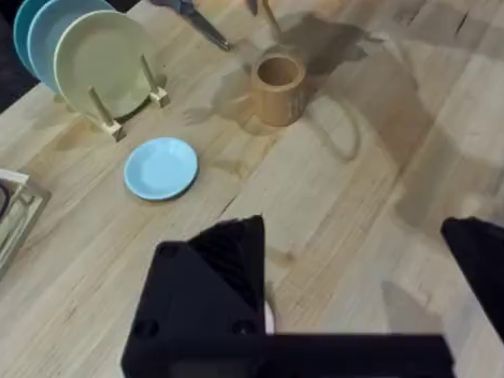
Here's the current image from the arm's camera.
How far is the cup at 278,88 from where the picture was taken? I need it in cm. 40.7 centimetres
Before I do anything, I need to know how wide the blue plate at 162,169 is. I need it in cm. 8.1 centimetres
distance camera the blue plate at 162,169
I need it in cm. 43.0 centimetres
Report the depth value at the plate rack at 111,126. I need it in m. 0.445 metres
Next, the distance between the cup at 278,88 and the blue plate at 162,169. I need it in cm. 15.3 centimetres
